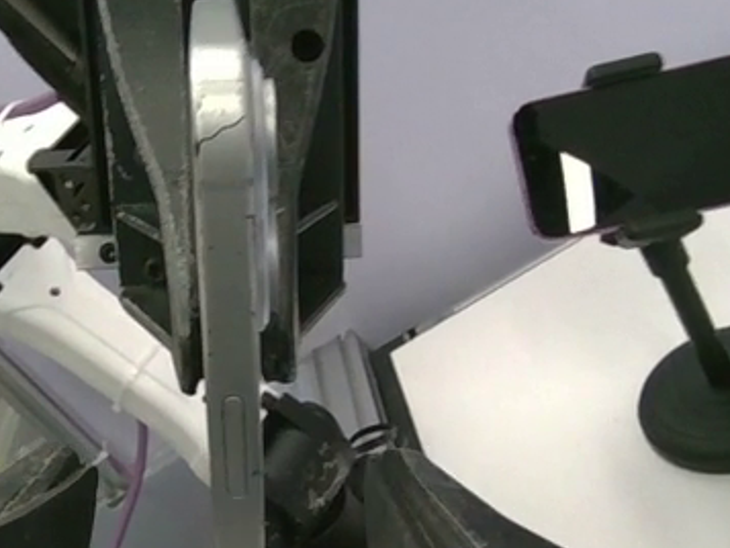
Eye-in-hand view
point x=56, y=80 distance to camera - 318 millimetres.
viewer distance to point x=444, y=11 - 756 millimetres.
sensor-to-point x=698, y=322 distance - 542 millimetres.
measured depth of point x=726, y=324 - 639 millimetres.
depth of point x=46, y=64 - 314 millimetres.
range delta point x=647, y=448 minus point x=48, y=185 - 217 millimetres.
direct distance point x=56, y=80–point x=444, y=11 - 493 millimetres.
